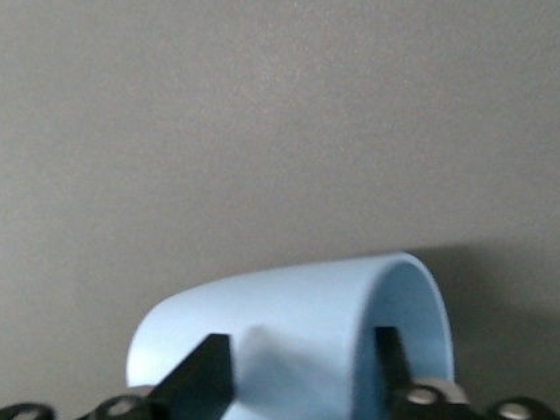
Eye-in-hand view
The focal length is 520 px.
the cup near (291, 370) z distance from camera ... 15.0 centimeters
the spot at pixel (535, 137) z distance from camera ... 16.2 centimeters
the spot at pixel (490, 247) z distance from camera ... 17.7 centimeters
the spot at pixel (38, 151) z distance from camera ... 29.6 centimeters
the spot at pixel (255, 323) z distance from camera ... 16.4 centimeters
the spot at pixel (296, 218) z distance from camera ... 21.7 centimeters
